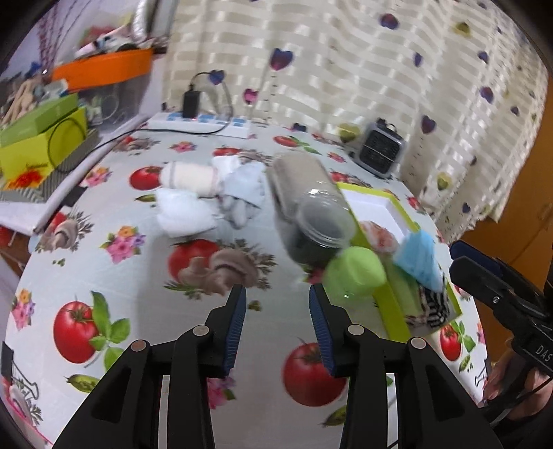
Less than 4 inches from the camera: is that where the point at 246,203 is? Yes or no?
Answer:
No.
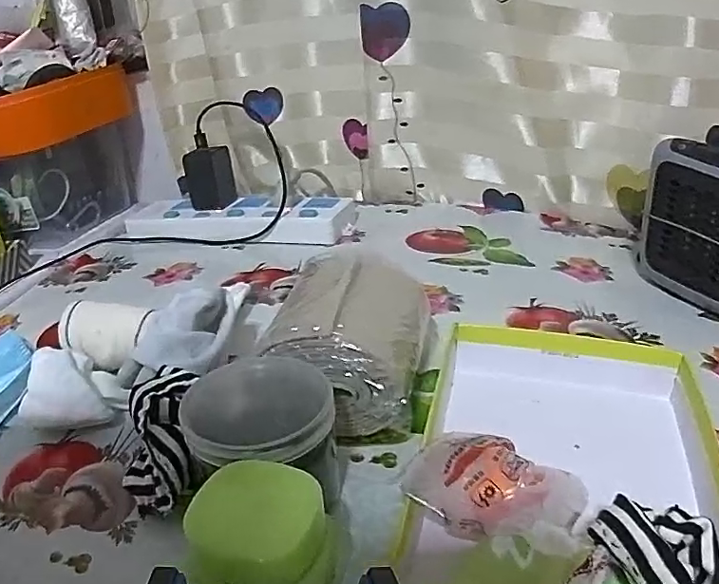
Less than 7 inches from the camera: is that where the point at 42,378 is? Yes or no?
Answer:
No.
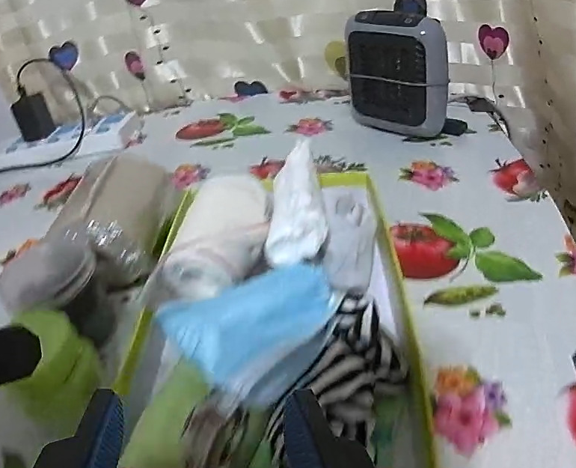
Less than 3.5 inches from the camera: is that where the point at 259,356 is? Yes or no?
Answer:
No.
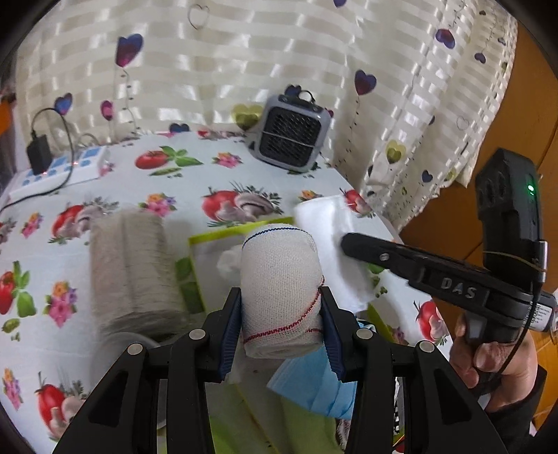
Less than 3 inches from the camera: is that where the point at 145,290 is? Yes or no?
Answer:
No.
